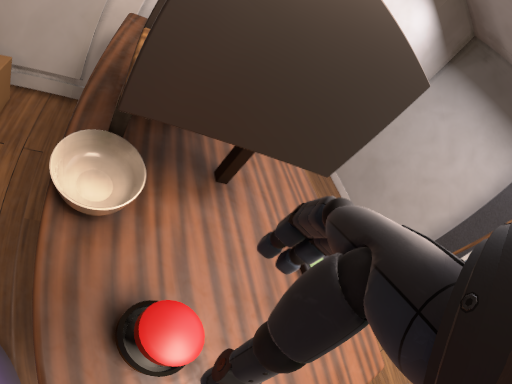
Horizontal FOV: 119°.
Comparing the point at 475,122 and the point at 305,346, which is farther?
the point at 475,122

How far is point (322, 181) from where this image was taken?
111.79 inches

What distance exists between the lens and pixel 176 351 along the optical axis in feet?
0.649

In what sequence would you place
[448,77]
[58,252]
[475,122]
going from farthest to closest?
1. [448,77]
2. [475,122]
3. [58,252]

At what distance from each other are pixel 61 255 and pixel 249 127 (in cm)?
29.2

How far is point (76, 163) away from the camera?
1.037 feet

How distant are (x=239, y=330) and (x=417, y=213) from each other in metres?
2.494

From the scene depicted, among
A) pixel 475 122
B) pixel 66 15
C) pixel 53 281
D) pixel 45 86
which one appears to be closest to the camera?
pixel 53 281

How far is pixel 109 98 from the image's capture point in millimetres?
460

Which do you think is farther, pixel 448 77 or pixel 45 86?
pixel 448 77

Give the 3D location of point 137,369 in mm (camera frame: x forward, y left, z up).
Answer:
(207, 135, -202)

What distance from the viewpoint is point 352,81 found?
9.58 inches

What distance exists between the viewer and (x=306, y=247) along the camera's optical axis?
157mm

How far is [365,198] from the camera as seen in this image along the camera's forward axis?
2.687 metres

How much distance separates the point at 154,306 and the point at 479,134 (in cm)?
284.8

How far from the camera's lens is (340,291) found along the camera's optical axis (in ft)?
0.208

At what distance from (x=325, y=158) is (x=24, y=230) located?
117.3cm

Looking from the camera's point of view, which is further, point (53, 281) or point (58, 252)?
point (58, 252)

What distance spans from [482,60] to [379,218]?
3229mm

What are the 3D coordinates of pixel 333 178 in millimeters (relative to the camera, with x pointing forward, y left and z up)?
(3075, -1002, 174)

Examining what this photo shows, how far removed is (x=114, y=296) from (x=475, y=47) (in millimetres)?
3501

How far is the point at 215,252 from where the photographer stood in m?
0.412

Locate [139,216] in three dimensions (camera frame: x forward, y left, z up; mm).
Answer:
(360, 185, -39)
